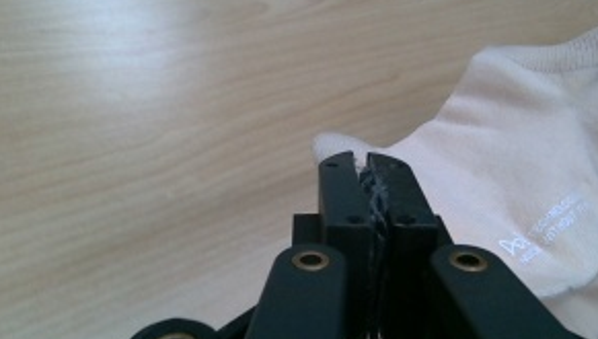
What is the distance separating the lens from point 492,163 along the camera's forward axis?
0.163 metres

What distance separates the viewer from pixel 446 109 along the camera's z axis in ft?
0.605

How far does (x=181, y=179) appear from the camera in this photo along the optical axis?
20.7 centimetres

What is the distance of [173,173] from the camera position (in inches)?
8.20

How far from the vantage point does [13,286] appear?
0.163m

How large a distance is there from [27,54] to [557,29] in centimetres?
40.6

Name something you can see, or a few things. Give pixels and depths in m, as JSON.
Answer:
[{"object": "sock", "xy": [539, 194], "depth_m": 0.148}]

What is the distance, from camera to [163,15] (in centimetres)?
28.3

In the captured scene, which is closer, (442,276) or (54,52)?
(442,276)

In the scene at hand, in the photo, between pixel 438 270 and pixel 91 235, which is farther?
pixel 91 235

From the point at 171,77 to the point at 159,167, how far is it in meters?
0.064

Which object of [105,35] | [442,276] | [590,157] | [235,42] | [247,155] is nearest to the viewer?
[442,276]

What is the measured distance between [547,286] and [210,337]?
101mm

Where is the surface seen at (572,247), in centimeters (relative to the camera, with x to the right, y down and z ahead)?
(8.2, 2.4, 13.0)

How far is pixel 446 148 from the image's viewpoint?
0.172 m

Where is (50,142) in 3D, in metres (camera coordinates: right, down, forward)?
(-0.112, -0.012, 0.206)

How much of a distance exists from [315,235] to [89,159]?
0.151 m

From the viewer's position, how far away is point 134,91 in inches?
9.33
